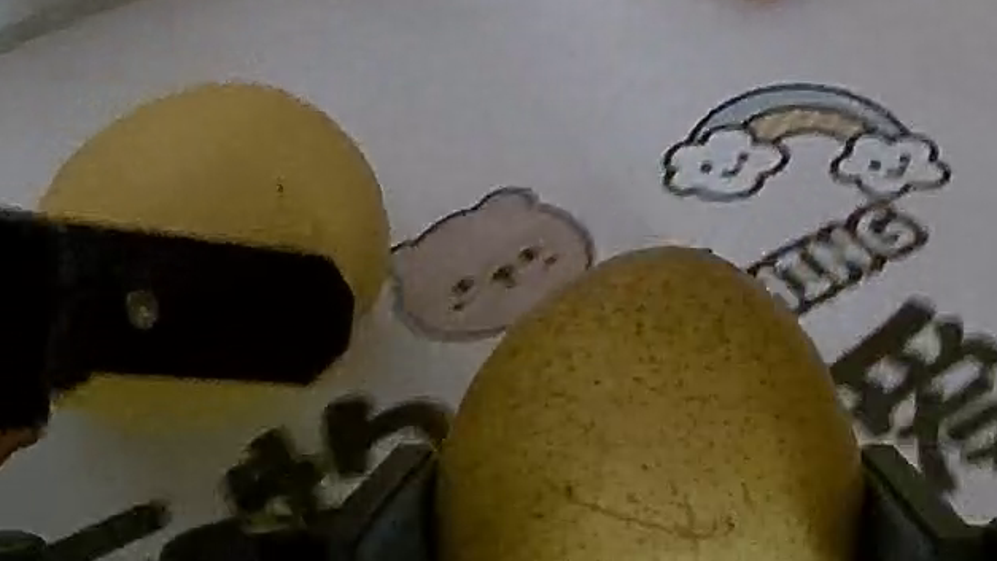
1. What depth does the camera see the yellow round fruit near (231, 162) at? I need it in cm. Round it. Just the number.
17
